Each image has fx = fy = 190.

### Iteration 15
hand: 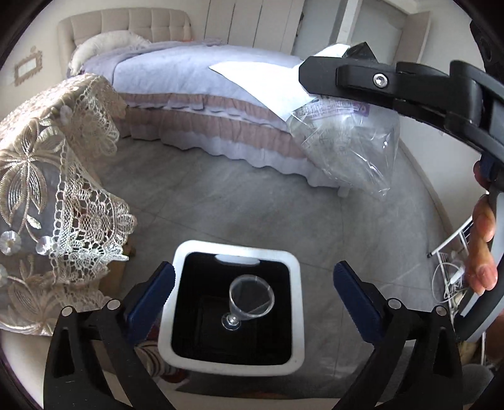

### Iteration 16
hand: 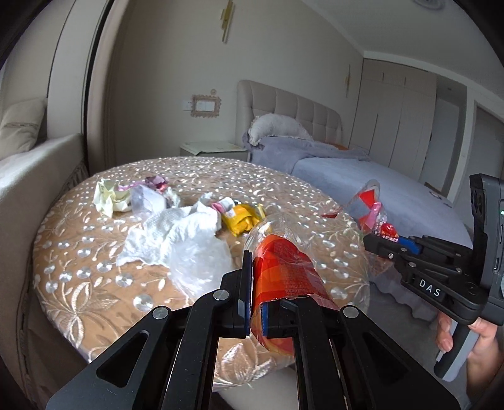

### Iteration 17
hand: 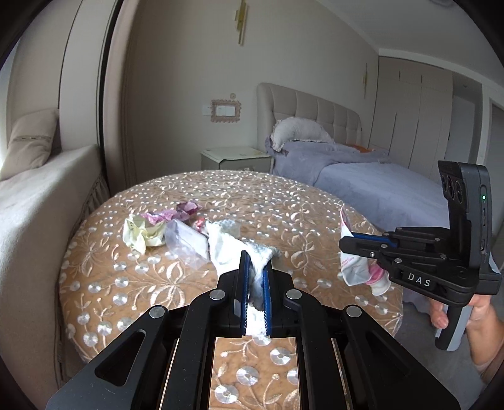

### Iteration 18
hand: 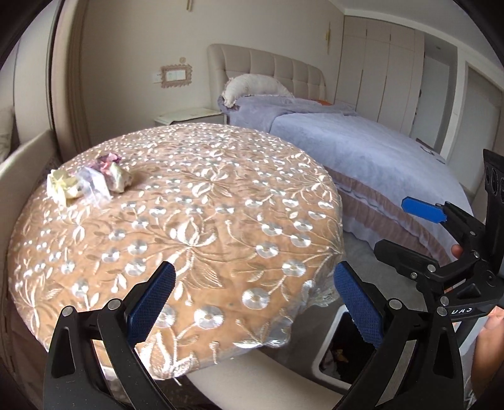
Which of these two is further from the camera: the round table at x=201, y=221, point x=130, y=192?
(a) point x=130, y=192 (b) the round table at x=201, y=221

a

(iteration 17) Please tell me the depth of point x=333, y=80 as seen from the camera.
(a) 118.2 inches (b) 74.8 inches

b

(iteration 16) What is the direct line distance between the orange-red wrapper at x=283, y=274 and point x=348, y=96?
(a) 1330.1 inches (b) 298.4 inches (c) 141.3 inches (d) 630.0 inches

c

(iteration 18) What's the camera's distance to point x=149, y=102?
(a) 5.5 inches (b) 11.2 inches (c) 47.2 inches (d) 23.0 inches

c

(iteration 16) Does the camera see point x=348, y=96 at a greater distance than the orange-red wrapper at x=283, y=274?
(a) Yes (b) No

a

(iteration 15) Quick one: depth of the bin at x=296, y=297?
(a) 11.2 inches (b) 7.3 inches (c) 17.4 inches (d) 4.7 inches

a

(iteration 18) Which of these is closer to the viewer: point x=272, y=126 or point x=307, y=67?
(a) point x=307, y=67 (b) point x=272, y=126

b

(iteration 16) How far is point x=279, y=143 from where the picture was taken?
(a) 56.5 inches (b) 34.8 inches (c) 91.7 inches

a

